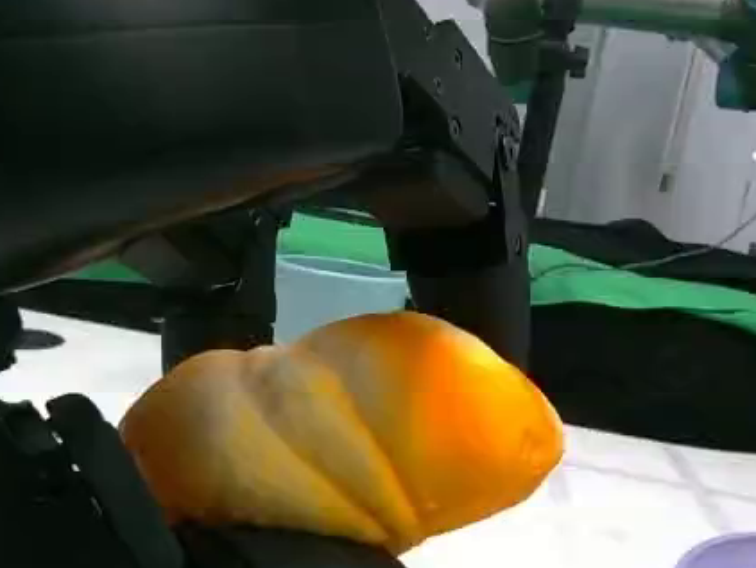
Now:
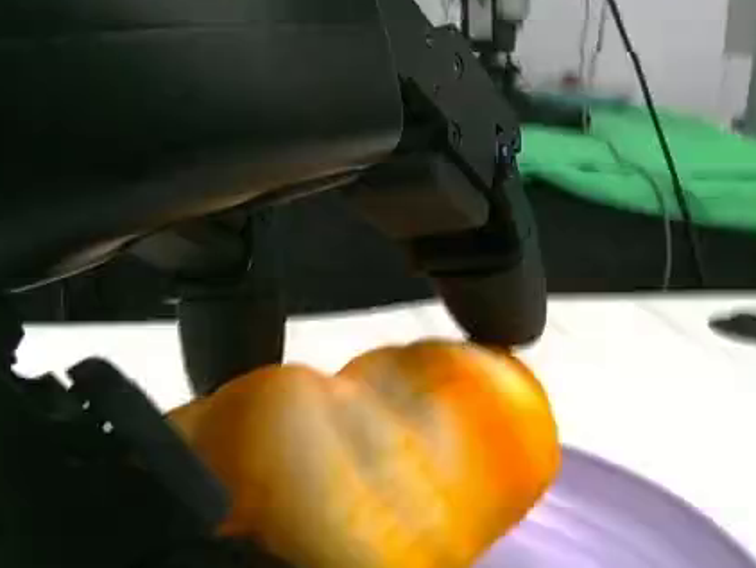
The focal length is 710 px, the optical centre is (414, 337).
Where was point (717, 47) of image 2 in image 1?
out of view
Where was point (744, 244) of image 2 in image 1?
out of view
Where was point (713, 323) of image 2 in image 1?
out of view
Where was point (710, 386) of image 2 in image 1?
out of view
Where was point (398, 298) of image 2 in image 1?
out of view
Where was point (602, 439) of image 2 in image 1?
out of view
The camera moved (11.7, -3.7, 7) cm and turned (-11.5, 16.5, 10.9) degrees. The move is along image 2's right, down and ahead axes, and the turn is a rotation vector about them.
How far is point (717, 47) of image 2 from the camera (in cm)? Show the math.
Same point in image 1: out of view, so can't triangulate
Depth ≈ 169.0 cm
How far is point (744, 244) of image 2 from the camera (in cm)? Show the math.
Same point in image 1: out of view, so can't triangulate
Depth ≈ 56.3 cm
